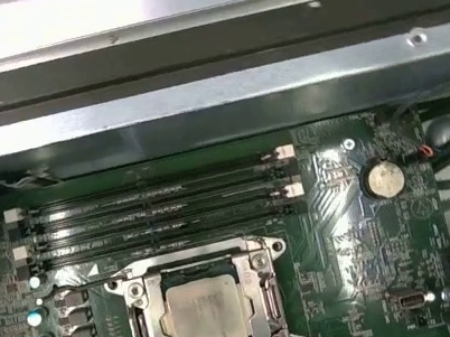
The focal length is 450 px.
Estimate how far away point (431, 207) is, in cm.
24.8
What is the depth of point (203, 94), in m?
0.101
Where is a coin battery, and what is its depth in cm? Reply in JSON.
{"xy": [383, 180], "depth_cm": 24.3}
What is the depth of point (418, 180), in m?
0.248
